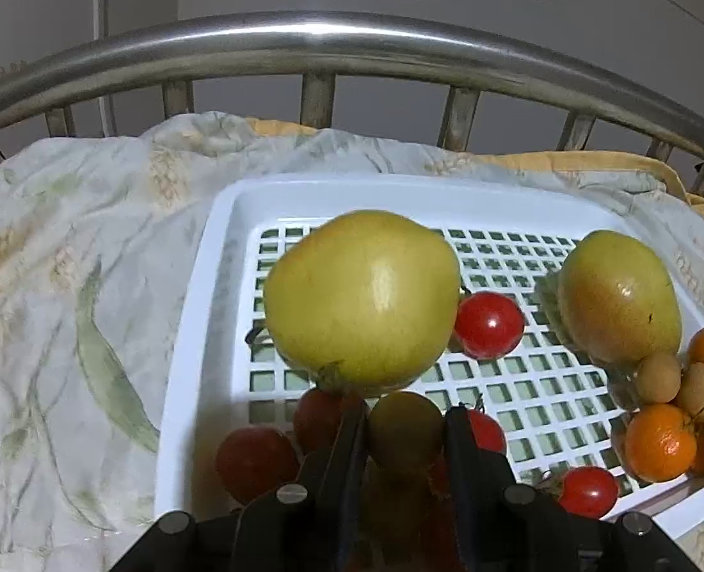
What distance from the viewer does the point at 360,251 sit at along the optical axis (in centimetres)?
13.5

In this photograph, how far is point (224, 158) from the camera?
0.29 meters

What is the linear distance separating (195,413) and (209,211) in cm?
13.2

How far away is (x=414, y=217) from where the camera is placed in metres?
0.27

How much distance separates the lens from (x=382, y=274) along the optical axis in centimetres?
13.2

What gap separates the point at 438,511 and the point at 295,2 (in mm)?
1407

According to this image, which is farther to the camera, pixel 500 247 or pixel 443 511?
pixel 500 247

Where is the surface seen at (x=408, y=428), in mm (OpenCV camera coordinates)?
(15, 39, 103)

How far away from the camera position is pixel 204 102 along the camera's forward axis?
48.00 inches

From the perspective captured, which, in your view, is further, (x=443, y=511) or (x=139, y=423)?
(x=139, y=423)

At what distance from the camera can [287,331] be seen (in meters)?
0.14

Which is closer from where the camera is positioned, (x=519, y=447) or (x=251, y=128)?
(x=519, y=447)

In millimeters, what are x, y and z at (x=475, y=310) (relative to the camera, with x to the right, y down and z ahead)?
(57, 11, 177)

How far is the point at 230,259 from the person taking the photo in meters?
0.21

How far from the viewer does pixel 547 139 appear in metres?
1.33

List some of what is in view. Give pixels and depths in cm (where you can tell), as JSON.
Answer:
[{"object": "small brown-green round fruit", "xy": [404, 432], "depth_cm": 10.2}, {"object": "steel headboard rail", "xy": [314, 37], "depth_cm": 28.5}, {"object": "white slotted tray", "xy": [198, 286], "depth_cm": 17.5}, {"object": "floral bedsheet", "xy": [26, 325]}]

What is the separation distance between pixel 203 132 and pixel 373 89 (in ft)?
3.57

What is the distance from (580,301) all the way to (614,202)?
0.25 metres
